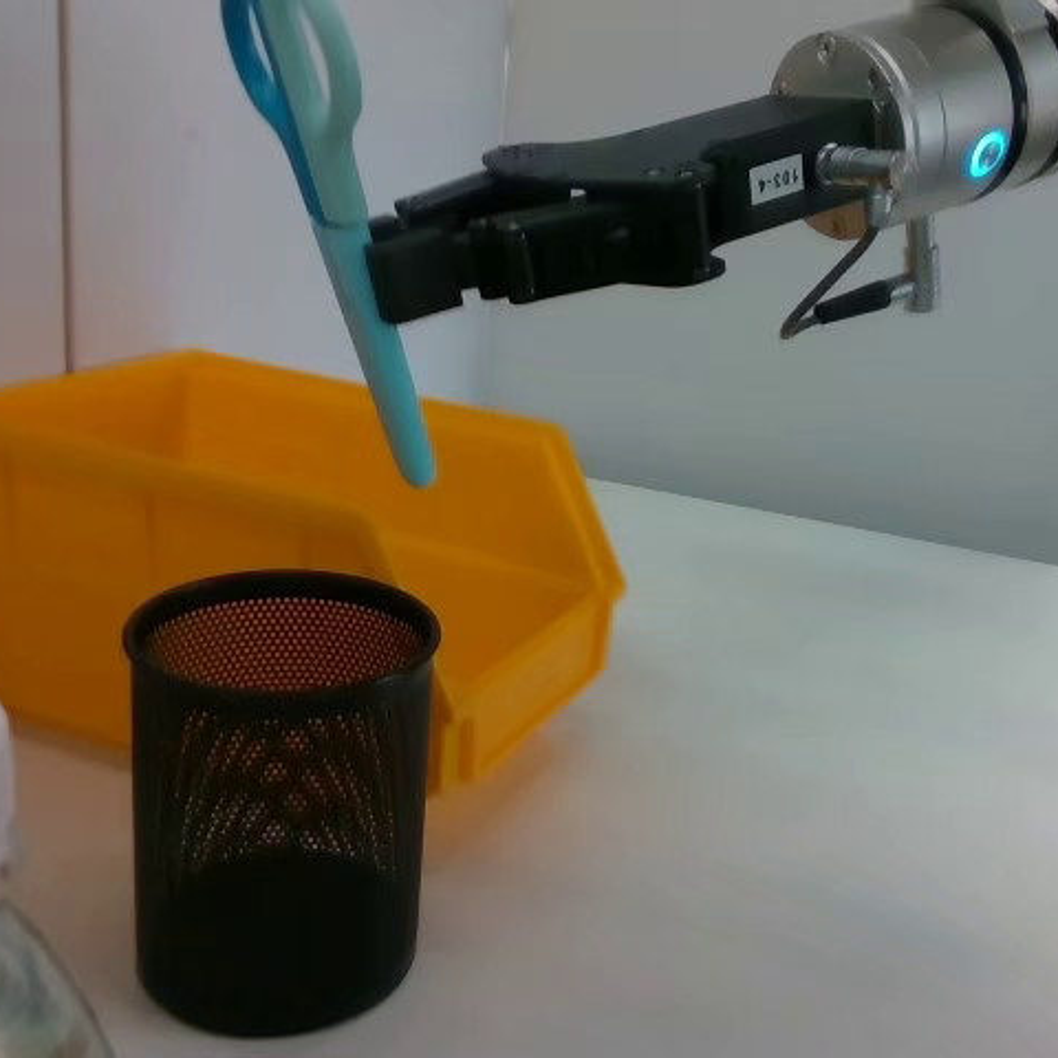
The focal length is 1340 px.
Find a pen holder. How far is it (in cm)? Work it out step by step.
Location: (289, 770)
Edge pixels: (135, 803), (424, 803)
Size in the image = 424 - 135 = 289 px
Actual size: about 7.5 cm
Depth = focal length * actual size / size in the image = 1340 * 7.5 / 289 = 34.8 cm
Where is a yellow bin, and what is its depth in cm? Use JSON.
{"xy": [122, 483], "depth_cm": 44.3}
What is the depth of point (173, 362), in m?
0.570
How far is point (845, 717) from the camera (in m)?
0.579
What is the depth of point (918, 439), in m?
0.838
